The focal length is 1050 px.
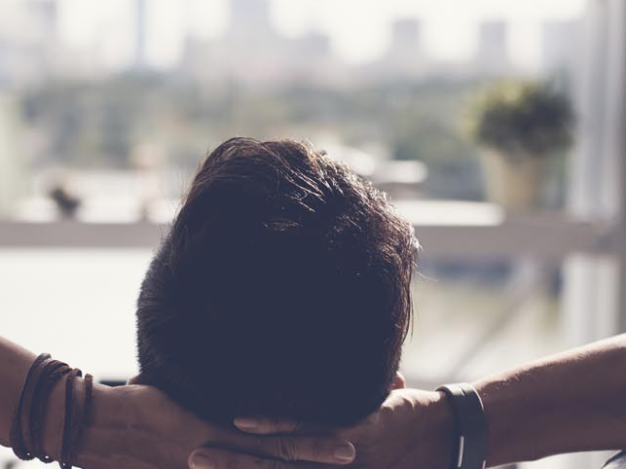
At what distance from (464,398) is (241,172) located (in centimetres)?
29

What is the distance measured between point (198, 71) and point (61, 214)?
44 cm

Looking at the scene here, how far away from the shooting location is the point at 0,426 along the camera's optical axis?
92 cm

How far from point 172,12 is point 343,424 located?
156 cm

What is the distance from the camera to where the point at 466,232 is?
214 cm

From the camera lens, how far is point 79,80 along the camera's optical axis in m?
2.29

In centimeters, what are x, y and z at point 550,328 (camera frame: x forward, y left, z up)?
(237, -52, -21)

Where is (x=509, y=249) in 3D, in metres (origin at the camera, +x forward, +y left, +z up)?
(2.17, -0.40, -0.03)

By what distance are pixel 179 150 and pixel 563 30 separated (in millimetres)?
859

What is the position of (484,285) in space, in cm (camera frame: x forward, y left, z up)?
(234, -37, -11)

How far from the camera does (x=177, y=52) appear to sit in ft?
7.51

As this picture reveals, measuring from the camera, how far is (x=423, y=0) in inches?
90.6

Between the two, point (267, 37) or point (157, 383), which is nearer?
point (157, 383)

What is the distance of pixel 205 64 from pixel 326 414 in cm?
153

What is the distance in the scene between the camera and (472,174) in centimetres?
236

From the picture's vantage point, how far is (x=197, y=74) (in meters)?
2.30

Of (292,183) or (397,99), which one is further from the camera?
(397,99)

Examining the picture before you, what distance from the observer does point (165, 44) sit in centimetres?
228

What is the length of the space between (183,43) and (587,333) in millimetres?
1072

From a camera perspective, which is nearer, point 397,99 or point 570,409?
point 570,409

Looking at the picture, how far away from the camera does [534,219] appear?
2157 millimetres
